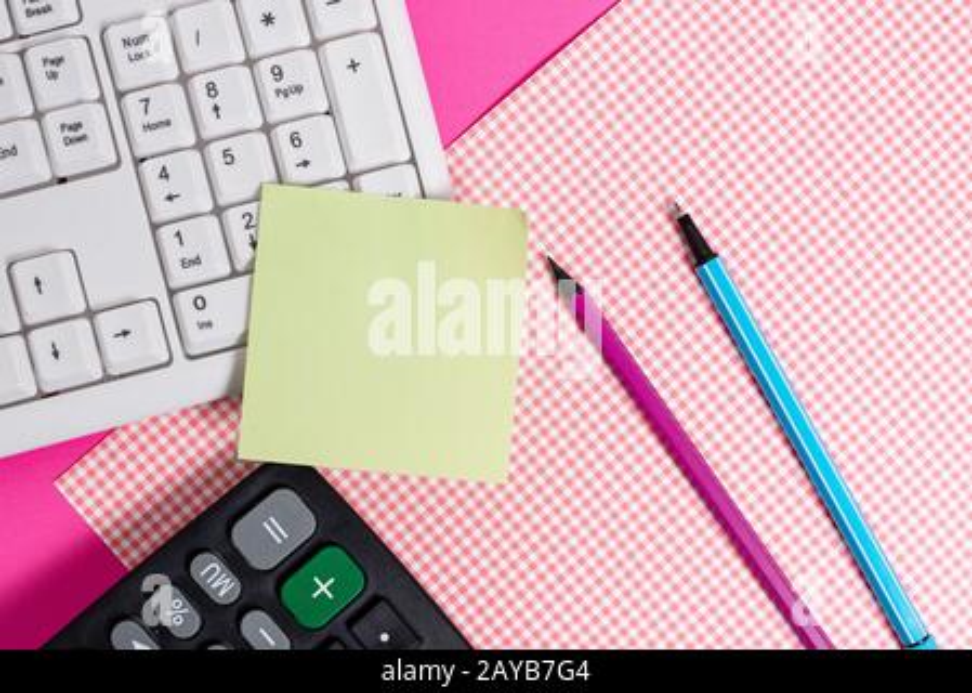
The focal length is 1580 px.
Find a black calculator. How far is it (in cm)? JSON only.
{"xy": [269, 583], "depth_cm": 44.5}
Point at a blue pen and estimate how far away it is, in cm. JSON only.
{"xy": [804, 438], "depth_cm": 46.6}
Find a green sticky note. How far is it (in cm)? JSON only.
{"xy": [384, 334], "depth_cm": 45.2}
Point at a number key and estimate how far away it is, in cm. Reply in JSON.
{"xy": [226, 102], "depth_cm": 43.1}
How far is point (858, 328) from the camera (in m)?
0.472
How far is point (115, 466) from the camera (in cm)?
46.4
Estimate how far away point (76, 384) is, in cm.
43.3
